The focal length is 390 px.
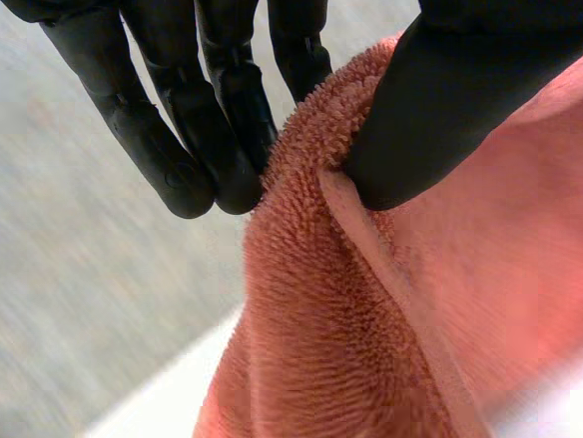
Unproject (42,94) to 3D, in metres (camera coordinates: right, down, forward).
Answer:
(-0.335, -0.167, 0.514)

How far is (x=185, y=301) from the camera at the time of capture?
0.595 meters

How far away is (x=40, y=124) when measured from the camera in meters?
0.516

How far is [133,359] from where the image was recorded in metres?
0.574

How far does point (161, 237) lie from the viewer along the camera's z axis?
0.578 m

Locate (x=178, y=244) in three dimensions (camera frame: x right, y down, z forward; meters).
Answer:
(-0.171, 0.038, 0.587)

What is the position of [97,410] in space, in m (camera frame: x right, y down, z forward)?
(-0.282, 0.278, 0.560)

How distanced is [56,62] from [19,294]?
318 mm

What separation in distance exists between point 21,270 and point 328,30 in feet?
1.930

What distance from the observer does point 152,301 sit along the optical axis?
1.898 feet

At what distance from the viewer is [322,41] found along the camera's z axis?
64.5cm

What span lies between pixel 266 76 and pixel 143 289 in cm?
37.8

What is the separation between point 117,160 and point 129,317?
229 millimetres

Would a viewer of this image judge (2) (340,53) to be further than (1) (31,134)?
Yes

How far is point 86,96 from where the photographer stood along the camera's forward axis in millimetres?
532

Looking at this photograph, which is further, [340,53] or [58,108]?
[340,53]

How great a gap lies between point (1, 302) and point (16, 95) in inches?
10.91

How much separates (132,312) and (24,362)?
15.2 centimetres

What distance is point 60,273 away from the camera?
0.537 metres

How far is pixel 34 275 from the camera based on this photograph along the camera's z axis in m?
0.526

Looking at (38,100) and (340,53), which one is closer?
(38,100)
